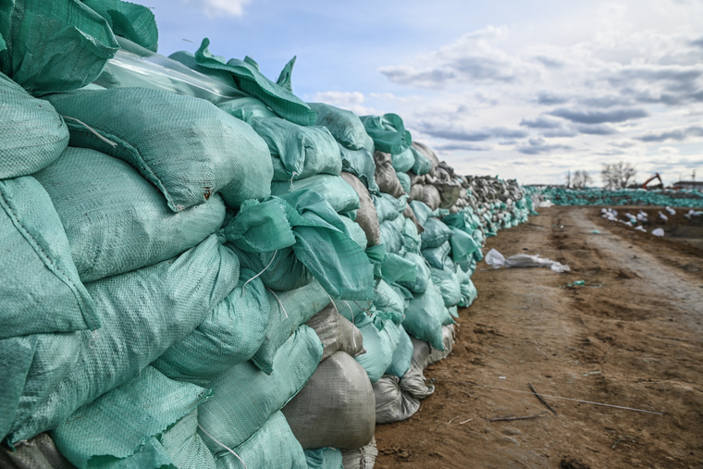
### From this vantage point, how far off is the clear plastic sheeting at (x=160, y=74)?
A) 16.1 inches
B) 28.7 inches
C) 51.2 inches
C

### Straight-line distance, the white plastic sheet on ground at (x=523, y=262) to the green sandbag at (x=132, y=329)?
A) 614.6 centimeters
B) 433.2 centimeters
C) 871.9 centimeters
B

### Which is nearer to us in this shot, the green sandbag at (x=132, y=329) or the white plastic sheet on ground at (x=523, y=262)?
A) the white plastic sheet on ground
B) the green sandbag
B

